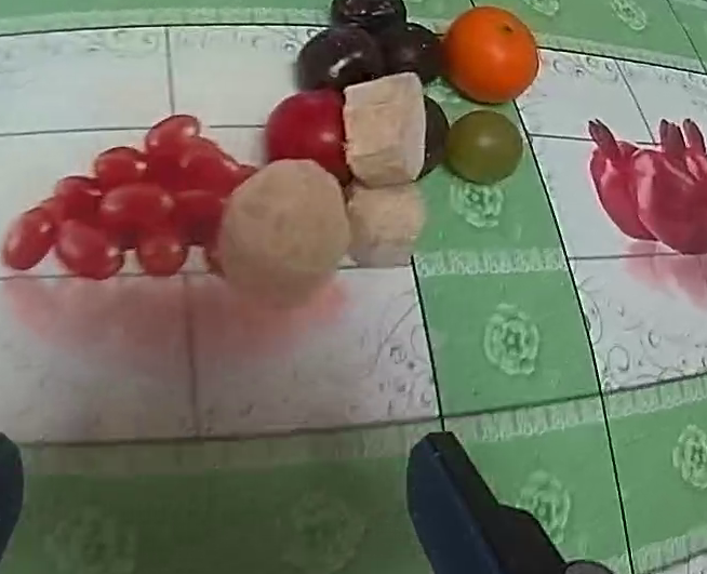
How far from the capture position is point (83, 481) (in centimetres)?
15.1

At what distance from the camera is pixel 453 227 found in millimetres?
209

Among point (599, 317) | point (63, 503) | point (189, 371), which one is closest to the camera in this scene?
point (63, 503)

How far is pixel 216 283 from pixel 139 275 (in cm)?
2.1

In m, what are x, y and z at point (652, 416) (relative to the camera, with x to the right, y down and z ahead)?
(0.102, 0.043, 0.204)

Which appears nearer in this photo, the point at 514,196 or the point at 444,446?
the point at 444,446

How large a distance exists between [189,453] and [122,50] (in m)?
0.134

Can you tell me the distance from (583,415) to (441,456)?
4.26 inches

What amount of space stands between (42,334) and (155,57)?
101mm

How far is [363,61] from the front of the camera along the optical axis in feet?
0.654

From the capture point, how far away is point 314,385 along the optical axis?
0.581ft

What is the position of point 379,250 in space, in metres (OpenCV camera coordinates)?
(0.007, -0.010, 0.185)

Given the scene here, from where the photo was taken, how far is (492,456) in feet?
0.602

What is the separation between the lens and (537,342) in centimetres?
20.2

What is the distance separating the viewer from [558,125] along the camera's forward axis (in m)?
0.241

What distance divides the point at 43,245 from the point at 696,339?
0.222m

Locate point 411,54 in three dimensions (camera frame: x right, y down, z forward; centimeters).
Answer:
(2.1, -7.5, 20.9)

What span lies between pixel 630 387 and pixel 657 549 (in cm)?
5.4

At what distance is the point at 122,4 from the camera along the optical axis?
0.210 meters

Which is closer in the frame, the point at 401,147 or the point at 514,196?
the point at 401,147

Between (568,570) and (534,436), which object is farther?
(534,436)

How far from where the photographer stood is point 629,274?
22.3 cm

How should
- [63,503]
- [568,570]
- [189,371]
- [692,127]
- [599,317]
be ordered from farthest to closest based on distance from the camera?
[692,127]
[599,317]
[189,371]
[63,503]
[568,570]
